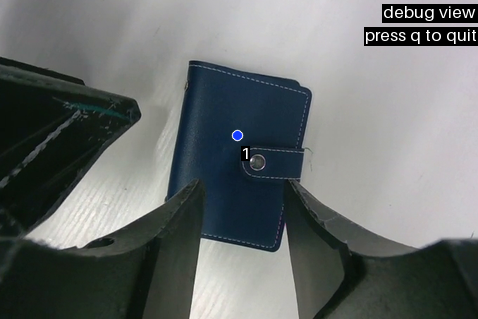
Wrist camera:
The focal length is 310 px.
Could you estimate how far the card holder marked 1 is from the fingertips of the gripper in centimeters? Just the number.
4.3
